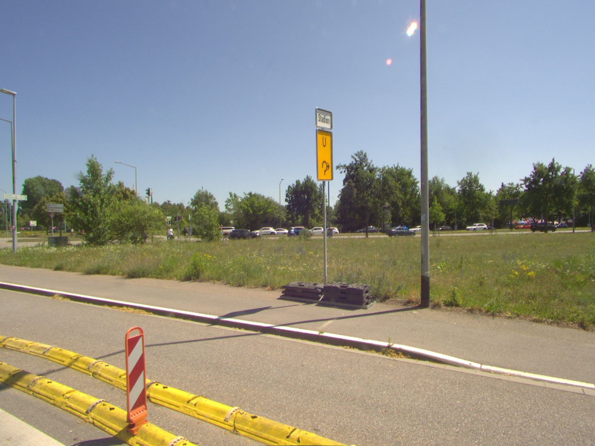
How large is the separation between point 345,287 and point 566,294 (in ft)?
13.7

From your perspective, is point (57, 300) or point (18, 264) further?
point (18, 264)

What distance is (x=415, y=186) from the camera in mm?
72585

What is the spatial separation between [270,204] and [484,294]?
6328cm

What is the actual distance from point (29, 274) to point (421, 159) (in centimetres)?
1245

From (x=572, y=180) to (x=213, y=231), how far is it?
50.5m

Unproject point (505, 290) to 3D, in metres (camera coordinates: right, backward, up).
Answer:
(4.28, -7.43, -1.33)

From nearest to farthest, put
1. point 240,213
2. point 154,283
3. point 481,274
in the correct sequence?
1. point 481,274
2. point 154,283
3. point 240,213

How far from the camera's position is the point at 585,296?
673cm

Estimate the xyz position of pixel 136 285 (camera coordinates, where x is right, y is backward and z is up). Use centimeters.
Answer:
(-415, -945, -154)

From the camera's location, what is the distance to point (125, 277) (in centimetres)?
1085

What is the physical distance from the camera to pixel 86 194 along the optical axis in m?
24.7

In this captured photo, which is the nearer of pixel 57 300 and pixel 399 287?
pixel 399 287

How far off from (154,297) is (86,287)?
274 cm

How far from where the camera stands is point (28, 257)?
51.7 ft

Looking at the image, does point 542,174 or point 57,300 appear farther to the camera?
point 542,174

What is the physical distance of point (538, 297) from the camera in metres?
6.53

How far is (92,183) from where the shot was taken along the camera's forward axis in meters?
24.4

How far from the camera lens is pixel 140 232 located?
27.8 meters

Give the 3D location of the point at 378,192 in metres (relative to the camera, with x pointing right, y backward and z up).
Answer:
(9.90, -44.79, 3.61)

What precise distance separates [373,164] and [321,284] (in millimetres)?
41475

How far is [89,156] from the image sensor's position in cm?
2417

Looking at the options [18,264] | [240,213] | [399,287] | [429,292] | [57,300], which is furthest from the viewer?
[240,213]
